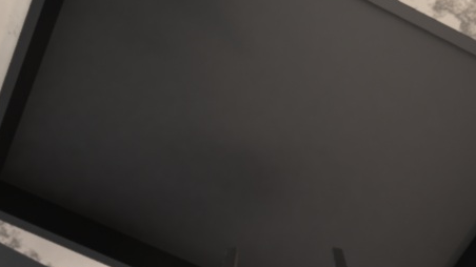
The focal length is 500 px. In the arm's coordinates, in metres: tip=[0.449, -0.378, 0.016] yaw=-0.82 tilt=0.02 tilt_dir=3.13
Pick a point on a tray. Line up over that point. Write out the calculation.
Tray: at (261, 120)
Where the gripper would land: (287, 130)
Gap right in the picture ≈ -0.015 m
Gap up in the picture ≈ 0.006 m
Picture right, in the arm's axes = (cos(yaw), sin(yaw)) = (cos(-0.82), sin(-0.82)) = (0.682, -0.731)
Picture up, in the arm's axes = (-sin(yaw), cos(yaw)) = (0.731, 0.682)
Move = gap right · picture right + gap up · picture up = -0.015 · (0.682, -0.731) + 0.006 · (0.731, 0.682) = (-0.006, 0.015) m
Goal = tip + move = (0.449, -0.378) + (-0.006, 0.015) = (0.443, -0.363) m
Distance to move = √((-0.006)² + 0.015²) = 0.016 m
Already lined up (within 0.02 m)? 0.016 < 0.02, so yes
